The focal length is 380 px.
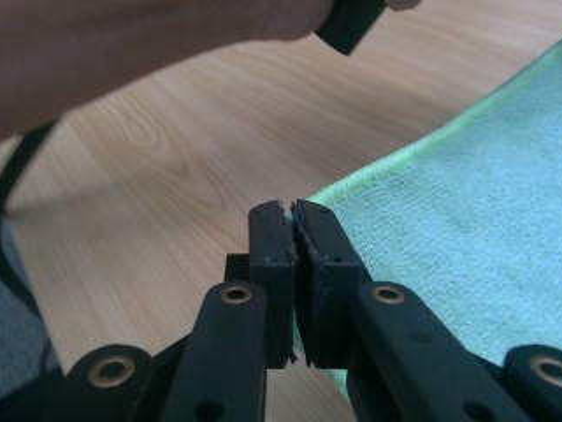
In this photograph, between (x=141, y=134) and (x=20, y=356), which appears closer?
(x=141, y=134)

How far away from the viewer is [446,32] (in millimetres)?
310

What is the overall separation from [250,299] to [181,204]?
150 millimetres

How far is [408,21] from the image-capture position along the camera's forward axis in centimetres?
32.8

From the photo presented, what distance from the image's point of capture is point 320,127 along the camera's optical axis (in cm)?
24.3

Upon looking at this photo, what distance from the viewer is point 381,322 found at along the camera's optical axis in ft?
0.211

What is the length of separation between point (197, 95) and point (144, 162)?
76 millimetres

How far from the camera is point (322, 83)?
10.92 inches

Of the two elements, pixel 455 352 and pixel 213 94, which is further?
pixel 213 94

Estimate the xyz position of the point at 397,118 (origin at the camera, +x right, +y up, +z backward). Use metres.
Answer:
(0.072, 0.057, -0.241)

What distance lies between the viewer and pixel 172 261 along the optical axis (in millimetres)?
183

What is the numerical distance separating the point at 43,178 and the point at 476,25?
1.124 ft

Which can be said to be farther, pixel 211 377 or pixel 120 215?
pixel 120 215

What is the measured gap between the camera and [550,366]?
0.193ft

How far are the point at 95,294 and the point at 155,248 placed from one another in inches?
1.37

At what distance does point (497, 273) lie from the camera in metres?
0.162

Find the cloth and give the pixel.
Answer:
[499, 218]

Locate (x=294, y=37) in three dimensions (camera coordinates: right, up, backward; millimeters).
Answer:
(6, 77, -170)
